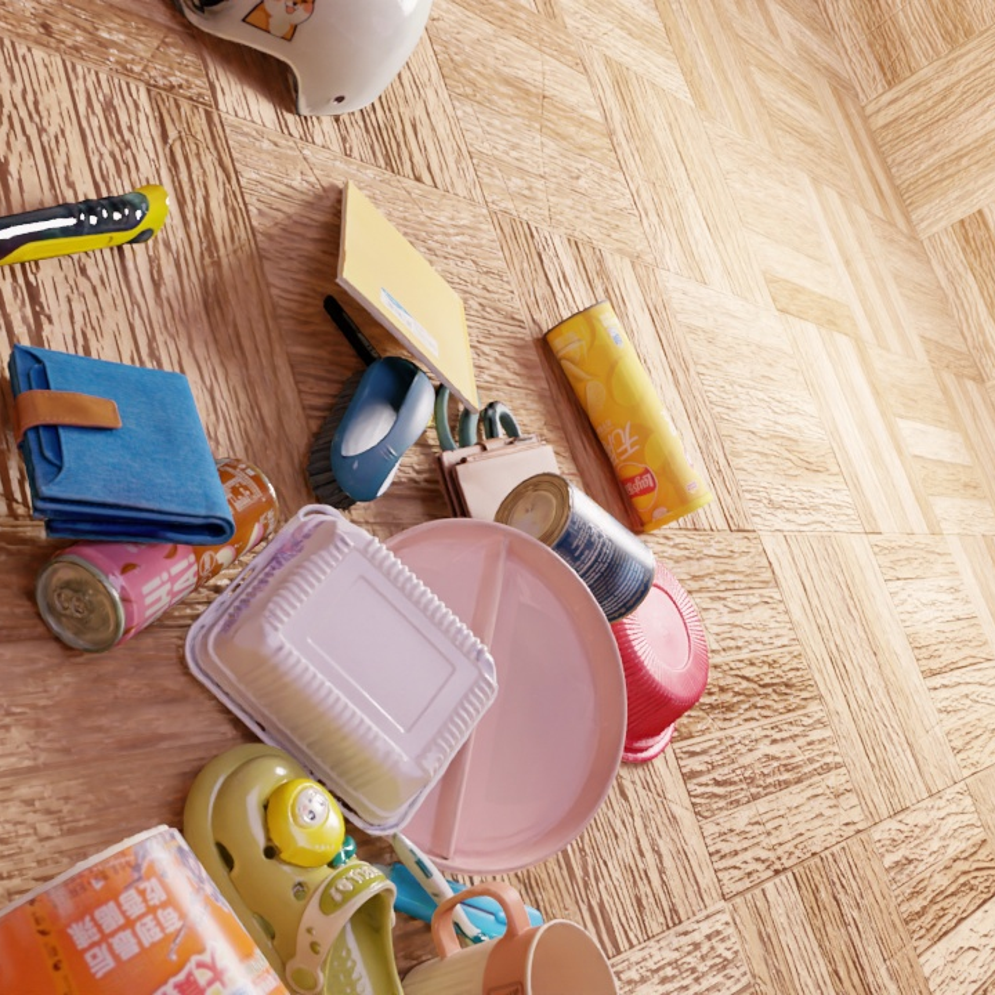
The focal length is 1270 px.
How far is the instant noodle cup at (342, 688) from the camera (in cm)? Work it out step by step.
Edge pixels: (244, 570), (452, 761)
Real size across the view ≈ 16.5 cm
Apparent size = sqrt((452 - 244)^2 + (761 - 570)^2) = 282 px
Depth = focal length * real size / apparent size = 1270 * 16.5 / 282 = 74.3 cm
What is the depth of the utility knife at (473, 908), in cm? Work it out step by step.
Edge pixels: (382, 868), (542, 922)
Real size across the view ≈ 10.6 cm
Apparent size = sqrt((542 - 382)^2 + (922 - 868)^2) = 169 px
Depth = focal length * real size / apparent size = 1270 * 10.6 / 169 = 79.7 cm
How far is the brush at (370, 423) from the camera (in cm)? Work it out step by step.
Edge pixels: (411, 361), (321, 503)
Real size across the view ≈ 11.7 cm
Apparent size = sqrt((411 - 321)^2 + (503 - 361)^2) = 168 px
Depth = focal length * real size / apparent size = 1270 * 11.7 / 168 = 88.4 cm
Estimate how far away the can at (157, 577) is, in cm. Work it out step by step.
Edge pixels: (43, 622), (275, 489)
Real size across the view ≈ 14.7 cm
Apparent size = sqrt((275 - 43)^2 + (622 - 489)^2) = 267 px
Depth = focal length * real size / apparent size = 1270 * 14.7 / 267 = 69.9 cm
